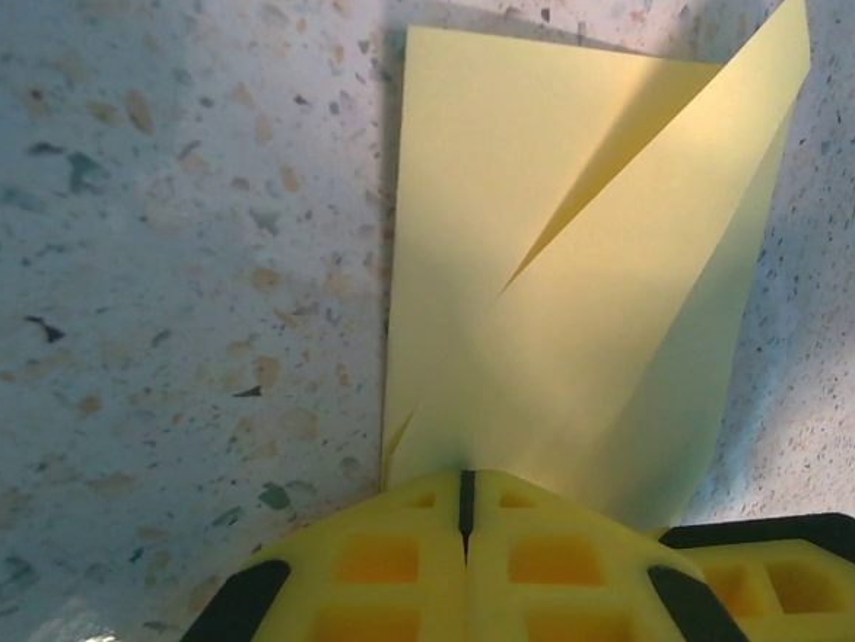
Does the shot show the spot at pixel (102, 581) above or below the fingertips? below
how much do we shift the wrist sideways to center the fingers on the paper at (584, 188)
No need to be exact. 0.02 m right
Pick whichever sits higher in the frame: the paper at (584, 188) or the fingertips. the paper at (584, 188)
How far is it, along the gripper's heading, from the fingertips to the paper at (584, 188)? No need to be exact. 0.02 m
